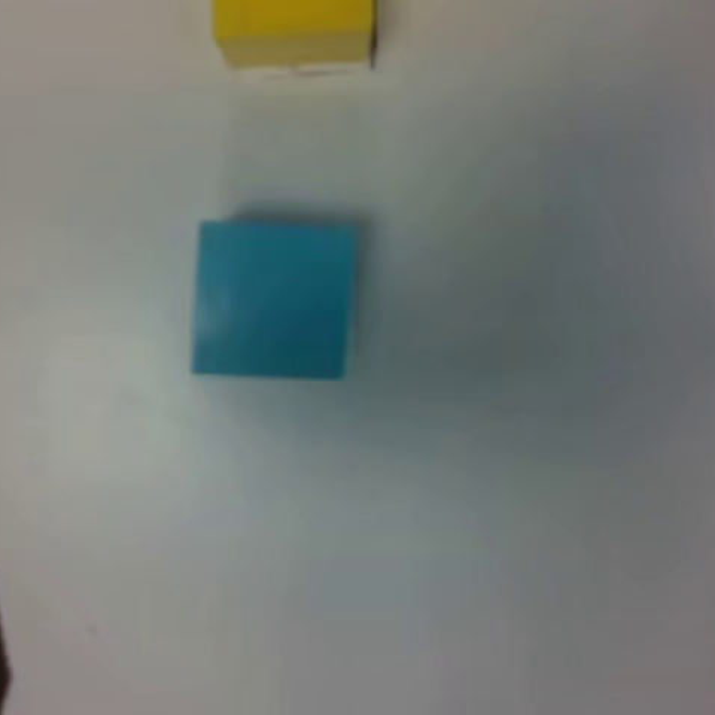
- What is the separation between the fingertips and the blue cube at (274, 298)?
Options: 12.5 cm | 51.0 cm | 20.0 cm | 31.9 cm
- 12.5 cm
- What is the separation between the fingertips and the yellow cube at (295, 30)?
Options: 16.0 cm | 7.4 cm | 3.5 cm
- 16.0 cm
